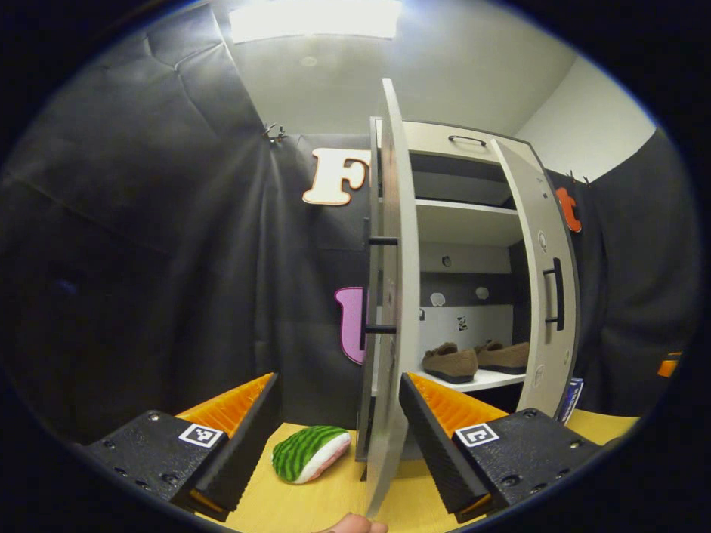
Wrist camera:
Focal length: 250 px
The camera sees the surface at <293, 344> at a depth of 29.5 inches.
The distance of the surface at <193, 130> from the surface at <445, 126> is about 26.3 inches.
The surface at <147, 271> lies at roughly 13.2 inches from the camera.
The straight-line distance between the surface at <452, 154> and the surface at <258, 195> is 26.3 inches.
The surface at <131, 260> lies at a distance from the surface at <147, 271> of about 1.9 inches.
